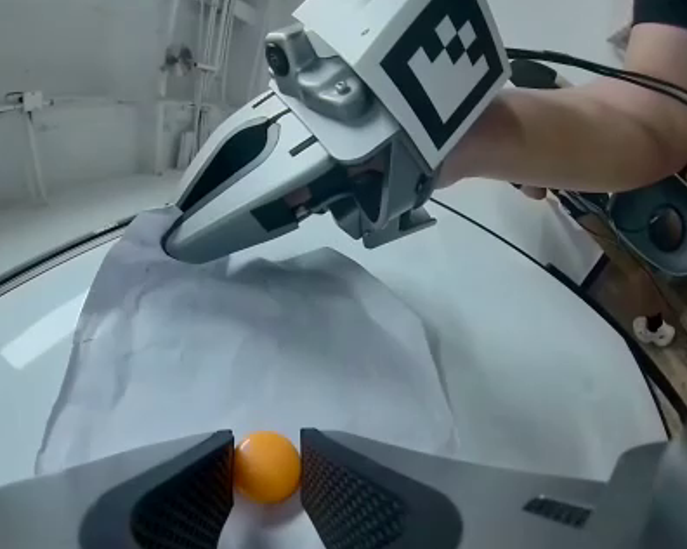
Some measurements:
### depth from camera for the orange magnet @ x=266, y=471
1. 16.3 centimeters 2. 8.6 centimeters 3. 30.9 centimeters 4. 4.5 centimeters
2

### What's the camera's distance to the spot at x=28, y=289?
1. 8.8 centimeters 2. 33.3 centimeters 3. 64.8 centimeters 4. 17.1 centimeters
1

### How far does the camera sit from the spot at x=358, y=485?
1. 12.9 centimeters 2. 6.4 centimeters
2

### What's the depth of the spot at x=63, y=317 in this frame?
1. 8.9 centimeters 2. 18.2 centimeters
1

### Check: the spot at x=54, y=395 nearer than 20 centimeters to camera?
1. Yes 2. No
1

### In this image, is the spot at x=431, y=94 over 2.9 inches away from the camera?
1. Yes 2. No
1

